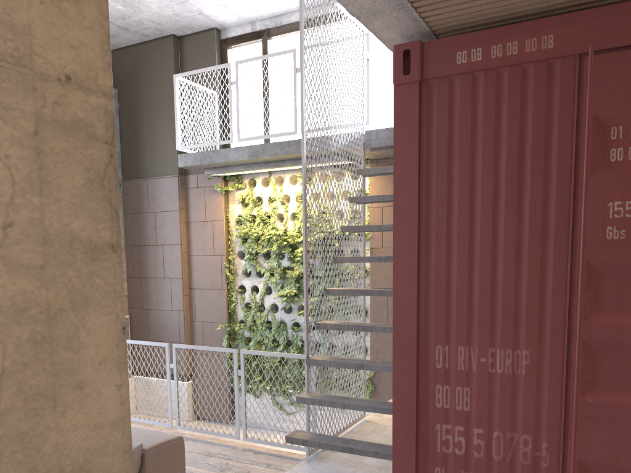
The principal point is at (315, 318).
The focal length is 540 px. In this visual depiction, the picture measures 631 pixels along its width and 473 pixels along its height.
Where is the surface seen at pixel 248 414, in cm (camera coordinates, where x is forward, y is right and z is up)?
(818, -101, -147)

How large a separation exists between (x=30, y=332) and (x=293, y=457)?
4.38m

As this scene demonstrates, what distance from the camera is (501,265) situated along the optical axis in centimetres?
318

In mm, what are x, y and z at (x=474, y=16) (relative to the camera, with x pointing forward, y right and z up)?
(3039, 896, 1697)

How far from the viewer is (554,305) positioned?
307 cm

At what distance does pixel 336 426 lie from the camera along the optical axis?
749 cm

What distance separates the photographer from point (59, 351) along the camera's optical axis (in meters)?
1.09

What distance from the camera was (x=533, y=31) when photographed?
2.95 m

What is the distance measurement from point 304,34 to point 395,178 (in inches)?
76.3

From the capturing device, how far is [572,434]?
293 cm

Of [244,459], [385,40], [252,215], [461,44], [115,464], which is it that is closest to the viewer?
[115,464]

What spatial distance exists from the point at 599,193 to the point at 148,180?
6910 millimetres

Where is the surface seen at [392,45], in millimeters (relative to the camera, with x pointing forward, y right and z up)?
(3439, 488, 1736)

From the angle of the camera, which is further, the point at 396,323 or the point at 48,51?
the point at 396,323

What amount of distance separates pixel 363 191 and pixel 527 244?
2855 mm

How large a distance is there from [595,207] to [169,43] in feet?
22.9

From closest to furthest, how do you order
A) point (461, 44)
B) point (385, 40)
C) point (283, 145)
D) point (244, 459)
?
1. point (461, 44)
2. point (385, 40)
3. point (244, 459)
4. point (283, 145)

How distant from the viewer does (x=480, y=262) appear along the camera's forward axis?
127 inches

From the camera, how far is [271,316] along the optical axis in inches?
306

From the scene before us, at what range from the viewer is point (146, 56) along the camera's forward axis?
8042 millimetres

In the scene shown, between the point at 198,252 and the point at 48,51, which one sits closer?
the point at 48,51

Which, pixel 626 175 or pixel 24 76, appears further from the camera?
pixel 626 175

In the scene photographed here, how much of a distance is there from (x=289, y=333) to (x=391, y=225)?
3079 millimetres
